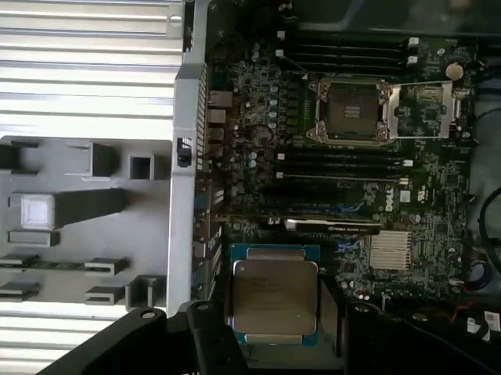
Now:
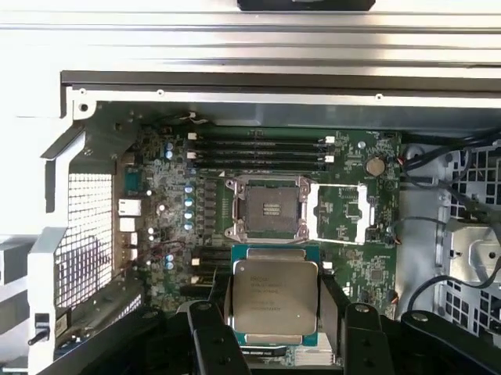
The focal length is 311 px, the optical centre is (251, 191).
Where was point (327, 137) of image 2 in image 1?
[411, 39]
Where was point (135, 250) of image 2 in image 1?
[221, 146]
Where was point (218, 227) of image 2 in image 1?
[300, 128]
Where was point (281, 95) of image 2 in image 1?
out of view
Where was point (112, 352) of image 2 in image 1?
on the gripper
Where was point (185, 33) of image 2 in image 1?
out of view
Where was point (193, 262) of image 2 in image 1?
[279, 157]
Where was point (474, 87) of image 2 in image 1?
out of view
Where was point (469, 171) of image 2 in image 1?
out of view
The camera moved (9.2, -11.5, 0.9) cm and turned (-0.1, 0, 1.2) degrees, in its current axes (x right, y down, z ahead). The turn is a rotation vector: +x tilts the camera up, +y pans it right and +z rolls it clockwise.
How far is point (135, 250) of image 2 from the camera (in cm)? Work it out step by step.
Match in image 1: (221, 146)
Lens distortion: small
Without the rotation = (221, 146) rotated by (0.1, 0, -1.2) degrees = (220, 146)
Shift in y = 146 - 250 = -104 px
Pixels from centre = 146 - 191 = -45 px
Depth = (focal length * move down - pixels from centre * move ahead) / shift = (311 * (-11.5) - (-45) * 0.9) / (-104) = (-3576.5 - (-40.5)) / (-104) = -3536 / (-104) = 34.0 cm
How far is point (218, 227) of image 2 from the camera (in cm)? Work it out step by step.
Match in image 1: (300, 128)
Lens distortion: small
Without the rotation = (300, 128) rotated by (0.1, 0, -1.2) degrees = (299, 126)
Shift in y = 126 - 227 = -101 px
Pixels from centre = 126 - 191 = -65 px
Depth = (focal length * move down - pixels from centre * move ahead) / shift = (311 * (-11.5) - (-65) * 0.9) / (-101) = (-3576.5 - (-58.5)) / (-101) = -3518 / (-101) = 34.8 cm
